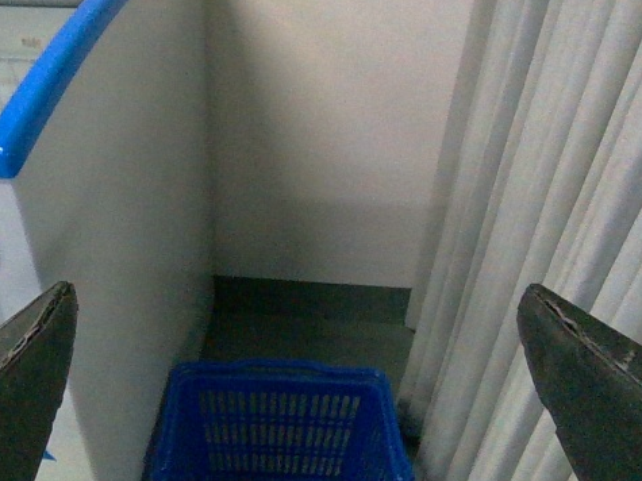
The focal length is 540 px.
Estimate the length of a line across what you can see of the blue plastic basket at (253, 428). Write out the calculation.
Physical size ≈ 30.8 cm
Opposite edges: (161, 430), (398, 430)
Size in pixels = 398 - 161 = 237 px
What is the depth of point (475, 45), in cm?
73.9
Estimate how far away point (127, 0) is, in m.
0.52
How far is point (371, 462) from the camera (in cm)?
78.8
